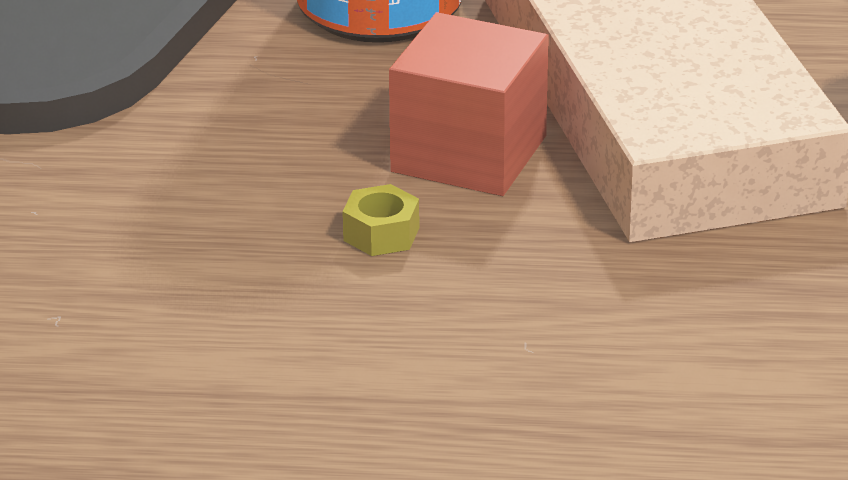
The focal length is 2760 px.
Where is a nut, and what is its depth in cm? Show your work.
Pixel: (381, 220)
Endpoints: (343, 220), (418, 220)
Apparent span = 418 - 343 = 75 px
Actual span ≈ 2.1 cm
Depth = focal length · actual span / apparent span = 2760 · 2.1 / 75 = 77.3 cm
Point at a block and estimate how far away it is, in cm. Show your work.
Pixel: (468, 103)
Endpoints: (451, 184), (483, 22)
Apparent span = √((483 - 451)² + (184 - 22)²) = 165 px
Actual span ≈ 4.9 cm
Depth = focal length · actual span / apparent span = 2760 · 4.9 / 165 = 82.0 cm
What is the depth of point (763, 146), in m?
0.766
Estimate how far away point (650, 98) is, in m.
0.785
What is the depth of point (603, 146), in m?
0.782
